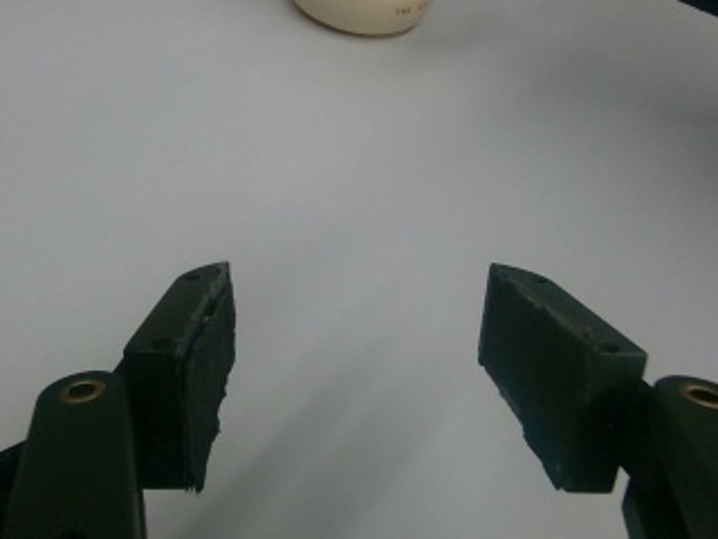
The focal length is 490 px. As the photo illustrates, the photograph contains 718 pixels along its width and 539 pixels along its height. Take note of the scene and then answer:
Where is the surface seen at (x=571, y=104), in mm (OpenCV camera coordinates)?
(135, -106, 324)

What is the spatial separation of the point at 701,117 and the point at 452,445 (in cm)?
30.4

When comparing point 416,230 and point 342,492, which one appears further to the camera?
point 416,230

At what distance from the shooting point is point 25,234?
189 mm

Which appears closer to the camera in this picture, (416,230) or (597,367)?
(597,367)

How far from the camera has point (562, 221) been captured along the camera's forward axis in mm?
260

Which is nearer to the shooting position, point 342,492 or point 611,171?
point 342,492

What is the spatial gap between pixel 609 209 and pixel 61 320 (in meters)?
0.269

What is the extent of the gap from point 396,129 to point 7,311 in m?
0.207

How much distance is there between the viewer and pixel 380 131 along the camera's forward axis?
27.2 centimetres

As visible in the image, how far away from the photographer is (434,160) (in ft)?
0.873

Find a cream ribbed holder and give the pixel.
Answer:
(362,12)

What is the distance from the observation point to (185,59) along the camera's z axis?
0.273 m

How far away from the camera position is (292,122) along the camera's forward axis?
0.261 meters

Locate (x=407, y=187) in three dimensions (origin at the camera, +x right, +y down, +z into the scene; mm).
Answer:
(24, -42, 251)

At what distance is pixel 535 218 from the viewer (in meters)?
0.257

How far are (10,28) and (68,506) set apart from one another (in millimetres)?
315

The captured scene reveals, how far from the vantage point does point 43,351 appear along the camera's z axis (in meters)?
0.165
